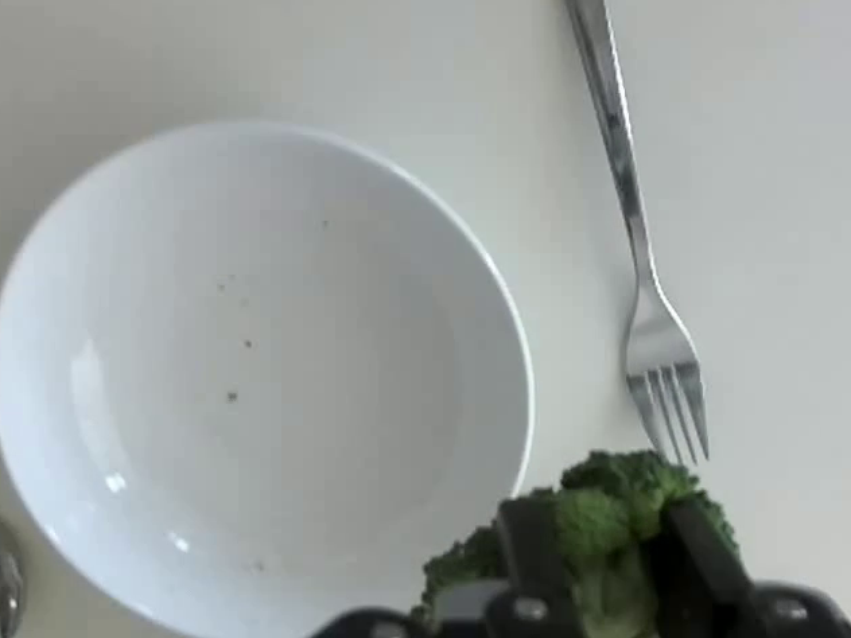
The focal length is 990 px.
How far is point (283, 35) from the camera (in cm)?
34.0
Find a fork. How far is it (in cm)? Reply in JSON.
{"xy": [664, 378], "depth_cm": 37.6}
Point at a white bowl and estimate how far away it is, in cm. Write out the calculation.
Position in the image: (264, 361)
Edges: (78, 569), (428, 191)
Size in the image = √((428 − 78)² + (569 − 191)²) = 515 px
Physical size ≈ 17.8 cm
Distance from the camera = focal length × physical size ÷ size in the image = 990 × 17.8 ÷ 515 = 34.2 cm
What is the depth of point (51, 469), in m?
0.350
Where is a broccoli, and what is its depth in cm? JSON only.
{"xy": [617, 486], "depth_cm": 17.3}
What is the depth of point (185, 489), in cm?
38.7
